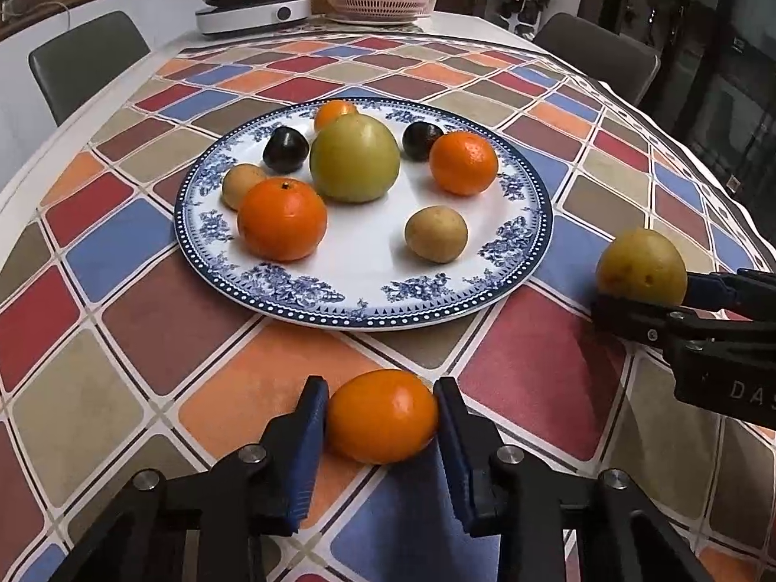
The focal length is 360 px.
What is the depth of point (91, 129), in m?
0.280
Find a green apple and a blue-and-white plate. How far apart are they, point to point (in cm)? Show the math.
Green apple: pixel (355, 160), depth ≈ 17.0 cm
Blue-and-white plate: pixel (527, 225), depth ≈ 18.0 cm
Offset in the image plane ≈ 9.5 cm
Depth offset = 18.0 - 17.0 = 1.0 cm
Total distance = √(offset in the image plane² + depth offset²) = √(9.5² + 1.0²) = 9.6 cm
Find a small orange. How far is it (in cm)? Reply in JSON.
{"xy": [382, 417], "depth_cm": 10.3}
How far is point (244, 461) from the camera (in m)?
0.076
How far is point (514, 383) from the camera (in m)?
0.136
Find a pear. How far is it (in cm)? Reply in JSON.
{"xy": [642, 266], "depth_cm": 12.9}
